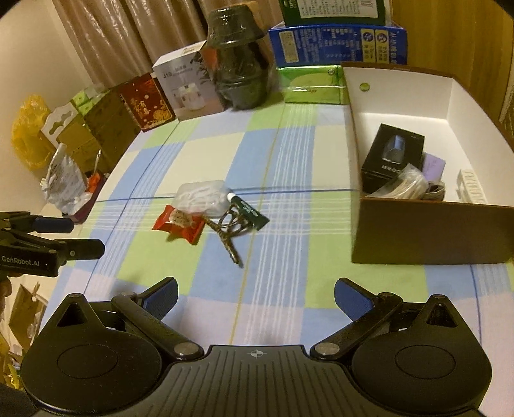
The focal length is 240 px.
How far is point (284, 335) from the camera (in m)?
0.236
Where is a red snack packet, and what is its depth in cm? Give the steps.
Location: (175, 222)
Edges: (159, 216), (201, 232)
Apparent span = √((201 − 159)² + (232 − 216)²) = 45 px
Real span ≈ 6.8 cm
Distance = focal length × real span / apparent span = 240 × 6.8 / 45 = 36.3 cm
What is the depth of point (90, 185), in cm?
98.5
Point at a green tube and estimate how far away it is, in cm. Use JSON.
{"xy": [259, 220], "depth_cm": 33.4}
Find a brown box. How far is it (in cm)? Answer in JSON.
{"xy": [414, 232], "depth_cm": 19.0}
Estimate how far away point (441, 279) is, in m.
0.217
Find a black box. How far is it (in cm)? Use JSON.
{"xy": [395, 148], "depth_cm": 29.2}
